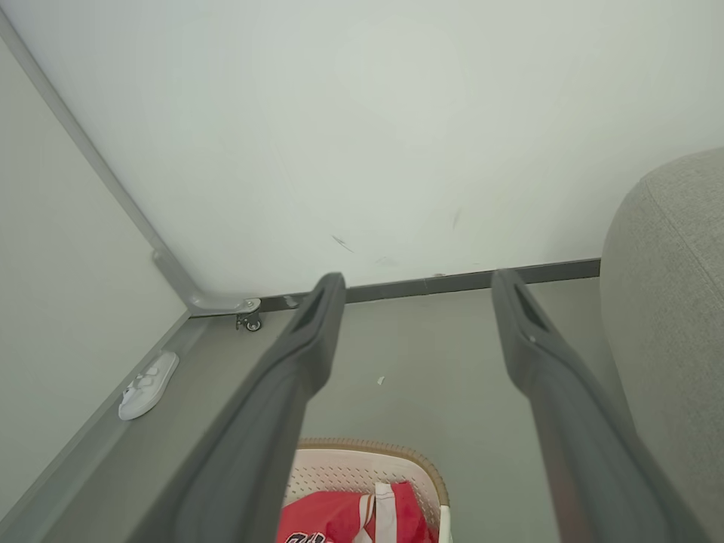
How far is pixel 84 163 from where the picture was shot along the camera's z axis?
820 millimetres

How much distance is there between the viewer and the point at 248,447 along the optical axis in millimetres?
66

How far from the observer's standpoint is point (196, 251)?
0.958 meters

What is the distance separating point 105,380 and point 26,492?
0.218m

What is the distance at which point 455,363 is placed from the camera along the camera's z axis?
0.684 metres

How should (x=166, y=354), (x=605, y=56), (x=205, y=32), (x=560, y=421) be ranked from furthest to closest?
(x=166, y=354) → (x=205, y=32) → (x=605, y=56) → (x=560, y=421)

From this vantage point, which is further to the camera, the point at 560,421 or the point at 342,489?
the point at 342,489

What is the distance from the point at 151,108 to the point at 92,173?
221 millimetres

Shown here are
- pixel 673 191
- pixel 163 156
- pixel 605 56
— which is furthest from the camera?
pixel 163 156

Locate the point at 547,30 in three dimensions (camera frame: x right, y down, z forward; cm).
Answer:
(25.7, -33.5, 48.9)

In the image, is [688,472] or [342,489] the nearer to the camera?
[688,472]

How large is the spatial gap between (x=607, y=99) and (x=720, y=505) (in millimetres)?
534

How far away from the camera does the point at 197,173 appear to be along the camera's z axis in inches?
31.77

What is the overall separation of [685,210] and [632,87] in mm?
311

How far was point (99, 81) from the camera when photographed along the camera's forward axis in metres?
0.732

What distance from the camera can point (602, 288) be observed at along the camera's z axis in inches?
18.63

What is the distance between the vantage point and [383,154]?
67.5 cm

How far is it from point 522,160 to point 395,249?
31.1 cm

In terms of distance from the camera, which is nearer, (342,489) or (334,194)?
(342,489)

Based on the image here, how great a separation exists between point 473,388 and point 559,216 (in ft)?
1.155

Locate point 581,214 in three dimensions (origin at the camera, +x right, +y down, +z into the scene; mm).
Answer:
(401, -105, 649)

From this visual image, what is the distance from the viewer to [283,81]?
63.9cm

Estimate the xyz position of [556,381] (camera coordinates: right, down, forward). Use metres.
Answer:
(0.039, 0.022, 0.071)
